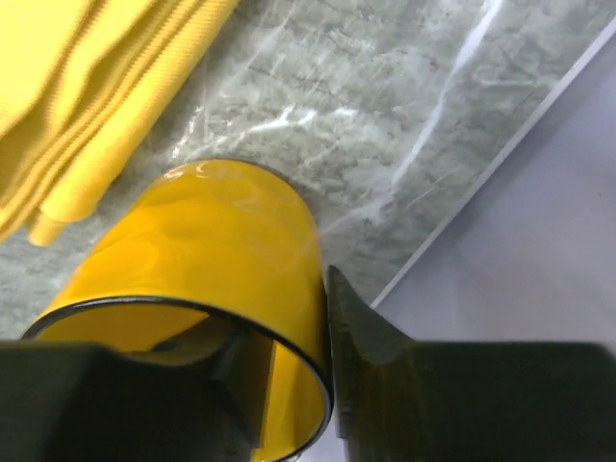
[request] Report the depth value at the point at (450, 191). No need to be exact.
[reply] It's about 7 in away.
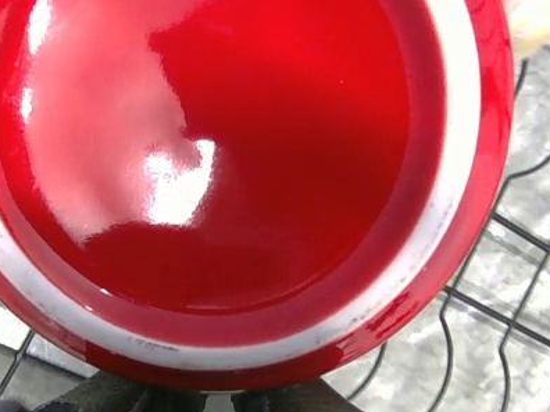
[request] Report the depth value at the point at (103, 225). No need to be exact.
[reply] It's about 4 in away.
